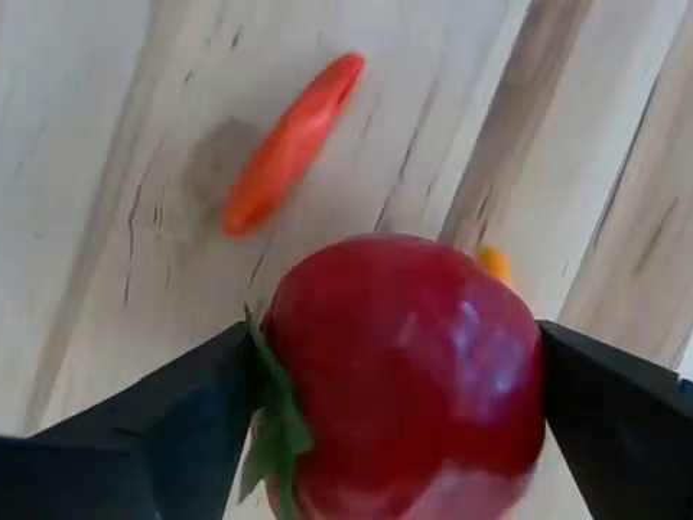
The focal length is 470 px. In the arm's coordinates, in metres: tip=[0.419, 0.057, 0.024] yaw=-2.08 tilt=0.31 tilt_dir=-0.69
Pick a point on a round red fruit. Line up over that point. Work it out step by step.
Round red fruit: pixel (391, 377)
Where the gripper would land: (403, 339)
Gap right in the image ≈ -0.007 m
Gap up in the image ≈ 0.001 m
Image right, in the arm's axes = (cos(yaw), sin(yaw)) = (cos(-2.08), sin(-2.08)) = (-0.487, -0.873)
Image up, in the arm's axes = (-sin(yaw), cos(yaw)) = (0.873, -0.487)
Move = gap right × image right + gap up × image up = -0.007 × (-0.487, -0.873) + 0.001 × (0.873, -0.487) = (0.004, 0.006) m
Goal = tip + move = (0.419, 0.057) + (0.004, 0.006) = (0.423, 0.063) m
Distance to move = √(0.004² + 0.006²) = 0.007 m
Lined up before the move (within 0.02 m)? 0.007 < 0.02, so yes
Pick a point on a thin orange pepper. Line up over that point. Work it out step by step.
Thin orange pepper: pixel (292, 142)
Where the gripper would land: (403, 339)
Gap right in the image ≈ -0.027 m
Gap up in the image ≈ 0.048 m
Image right, in the arm's axes = (cos(yaw), sin(yaw)) = (cos(-2.08), sin(-2.08)) = (-0.487, -0.873)
Image up, in the arm's axes = (-sin(yaw), cos(yaw)) = (0.873, -0.487)
Move = gap right × image right + gap up × image up = -0.027 × (-0.487, -0.873) + 0.048 × (0.873, -0.487) = (0.055, 0.000) m
Goal = tip + move = (0.419, 0.057) + (0.055, 0.000) = (0.474, 0.057) m
Distance to move = √(0.055² + 0.000²) = 0.055 m
Lined up before the move (within 0.02 m)? 0.055 ≥ 0.02, so no
